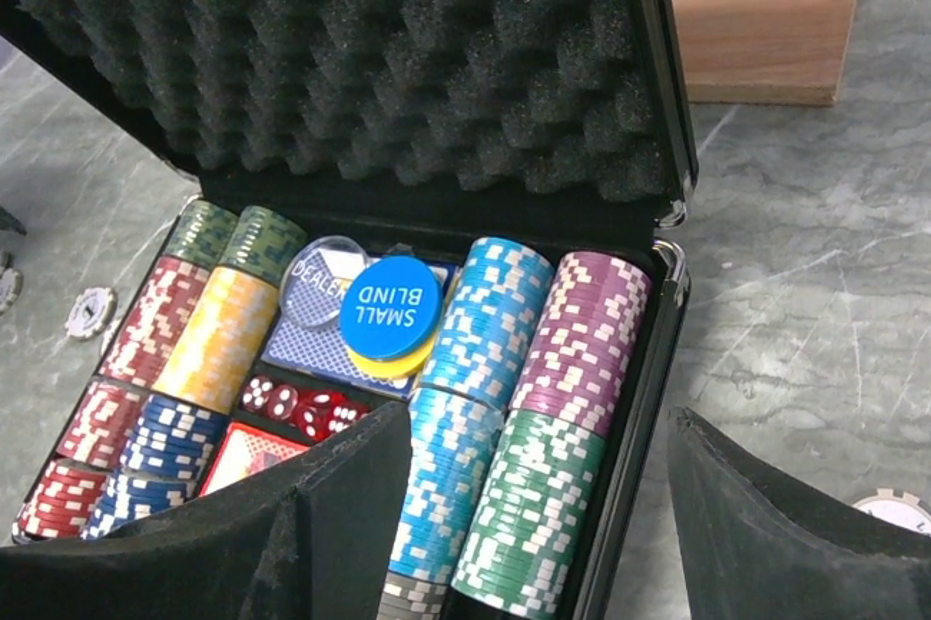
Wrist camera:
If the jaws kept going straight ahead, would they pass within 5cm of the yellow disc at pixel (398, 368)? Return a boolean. False
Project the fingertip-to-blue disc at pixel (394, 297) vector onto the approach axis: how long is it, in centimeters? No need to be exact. 11cm
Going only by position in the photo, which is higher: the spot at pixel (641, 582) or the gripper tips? The gripper tips
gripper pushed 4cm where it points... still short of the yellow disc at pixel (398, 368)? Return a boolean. True
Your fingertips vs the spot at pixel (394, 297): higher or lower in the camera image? Lower
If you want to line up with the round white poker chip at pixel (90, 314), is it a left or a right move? Left
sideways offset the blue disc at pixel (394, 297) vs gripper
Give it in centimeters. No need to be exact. 7cm to the left
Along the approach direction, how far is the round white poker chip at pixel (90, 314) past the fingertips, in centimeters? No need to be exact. 19cm
